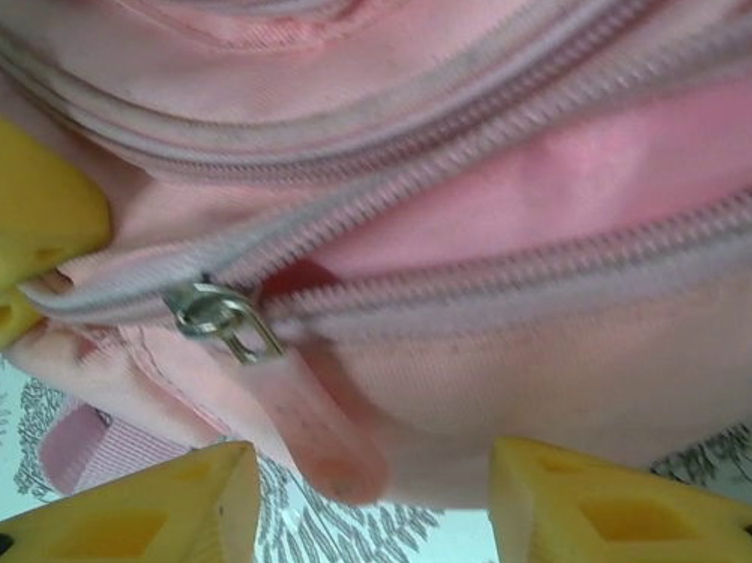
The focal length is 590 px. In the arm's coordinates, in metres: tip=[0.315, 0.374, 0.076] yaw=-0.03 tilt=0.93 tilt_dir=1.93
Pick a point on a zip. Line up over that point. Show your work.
Zip: at (583, 33)
Where the gripper would land: (421, 470)
Offset right in the image ≈ 0.043 m
Offset up in the image ≈ 0.052 m
Image right, in the arm's axes = (cos(yaw), sin(yaw)) = (cos(-0.03), sin(-0.03)) = (1.000, -0.030)
Image up, in the arm's axes = (-sin(yaw), cos(yaw)) = (0.030, 1.000)
Move = offset right × image right + offset up × image up = 0.043 × (1.000, -0.030) + 0.052 × (0.030, 1.000) = (0.045, 0.051) m
Target = tip + move = (0.315, 0.374) + (0.045, 0.051) = (0.360, 0.425) m
Length of the move = √(0.045² + 0.051²) = 0.068 m
Lined up already (within 0.02 m)? 0.068 ≥ 0.02, so no
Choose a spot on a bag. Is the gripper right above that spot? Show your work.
Bag: at (463, 165)
Where the gripper would land: (421, 470)
Offset right in the image ≈ 0.024 m
Offset up in the image ≈ 0.040 m
Image right, in the arm's axes = (cos(yaw), sin(yaw)) = (cos(-0.03), sin(-0.03)) = (1.000, -0.030)
Image up, in the arm's axes = (-sin(yaw), cos(yaw)) = (0.030, 1.000)
Move = offset right × image right + offset up × image up = 0.024 × (1.000, -0.030) + 0.040 × (0.030, 1.000) = (0.025, 0.039) m
Target = tip + move = (0.315, 0.374) + (0.025, 0.039) = (0.340, 0.413) m
Length of the move = √(0.025² + 0.039²) = 0.046 m
Lined up (within 0.02 m)? 0.046 ≥ 0.02, so no
